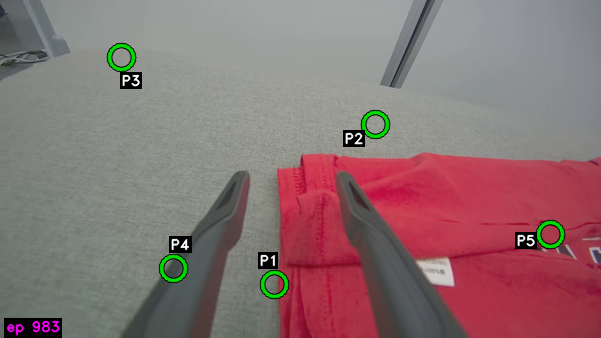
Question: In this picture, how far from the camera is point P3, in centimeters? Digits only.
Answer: 32.1

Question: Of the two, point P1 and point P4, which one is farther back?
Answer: point P1

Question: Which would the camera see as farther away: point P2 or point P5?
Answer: point P2

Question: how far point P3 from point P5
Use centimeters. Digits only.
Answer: 52.4

